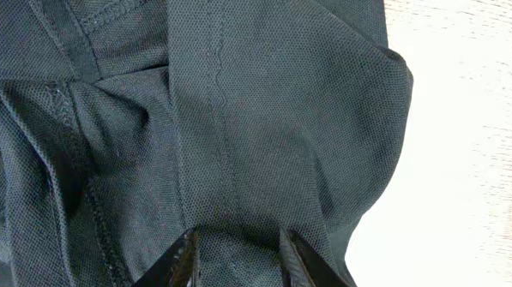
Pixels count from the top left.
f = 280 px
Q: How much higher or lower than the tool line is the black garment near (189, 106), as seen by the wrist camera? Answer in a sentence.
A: To bring the jaws onto the black garment vertically in the wrist view, the gripper should travel 40 mm up.
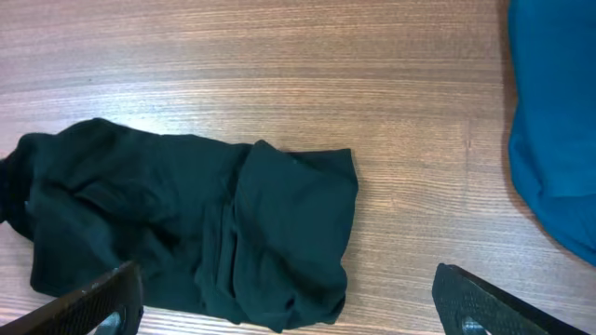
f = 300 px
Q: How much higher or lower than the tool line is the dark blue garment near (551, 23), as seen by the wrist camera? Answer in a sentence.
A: To bring the jaws onto the dark blue garment near (551, 23) vertically in the wrist view, the gripper should travel 77 mm up.
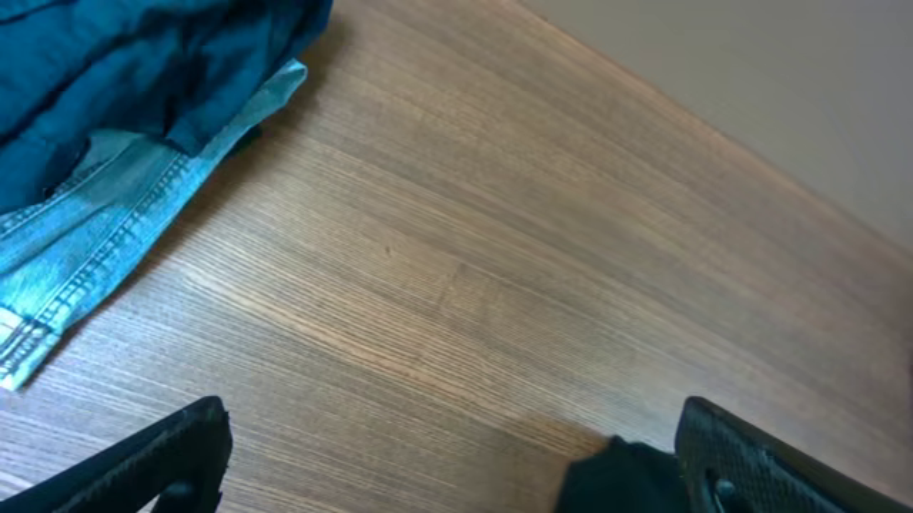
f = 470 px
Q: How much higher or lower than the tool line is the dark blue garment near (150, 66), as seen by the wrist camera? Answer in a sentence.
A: To bring the jaws onto the dark blue garment near (150, 66) vertically in the wrist view, the gripper should travel 57 mm up.
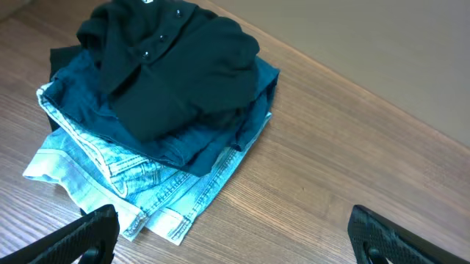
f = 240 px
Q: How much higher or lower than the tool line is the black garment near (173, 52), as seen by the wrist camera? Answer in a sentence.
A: To bring the jaws onto the black garment near (173, 52) vertically in the wrist view, the gripper should travel 31 mm up.
